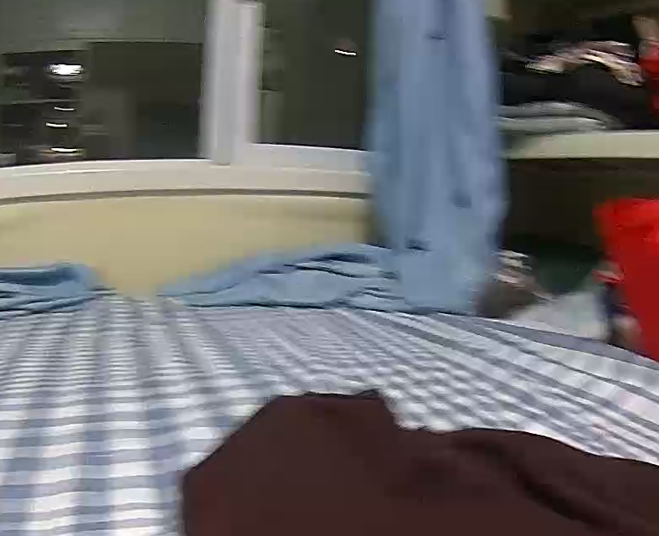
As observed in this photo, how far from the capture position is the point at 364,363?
82.1 cm

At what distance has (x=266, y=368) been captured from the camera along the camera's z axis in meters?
0.766

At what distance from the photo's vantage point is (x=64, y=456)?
0.480 metres

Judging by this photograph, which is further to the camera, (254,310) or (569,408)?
(254,310)

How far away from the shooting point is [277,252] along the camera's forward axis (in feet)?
4.839

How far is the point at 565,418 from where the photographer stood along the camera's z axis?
608mm

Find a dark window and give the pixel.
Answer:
(84, 21)

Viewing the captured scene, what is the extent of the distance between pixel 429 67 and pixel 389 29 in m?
0.135

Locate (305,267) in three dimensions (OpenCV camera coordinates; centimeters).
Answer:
(-5.3, -0.1, 136.1)

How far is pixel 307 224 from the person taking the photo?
1504mm

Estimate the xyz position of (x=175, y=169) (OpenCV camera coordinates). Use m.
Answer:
(-0.351, -0.236, 1.398)

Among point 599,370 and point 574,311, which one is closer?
point 599,370

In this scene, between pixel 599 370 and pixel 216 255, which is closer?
pixel 599 370

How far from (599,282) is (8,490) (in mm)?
1013

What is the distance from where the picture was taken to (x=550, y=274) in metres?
1.279

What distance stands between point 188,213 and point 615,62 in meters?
0.988

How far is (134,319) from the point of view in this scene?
3.557 feet

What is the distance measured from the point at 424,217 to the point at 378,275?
16.0 cm
